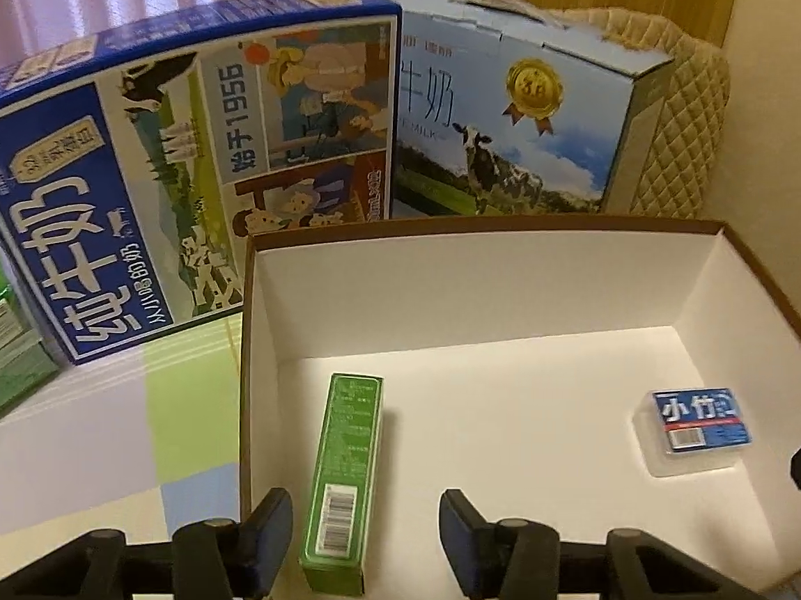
Taking its longest dimension, the slim green cardboard carton @ <346, 482> measures about 12.4 centimeters.
A grasp on the slim green cardboard carton @ <346, 482> requires a jaw opening of about 3.1 centimeters.
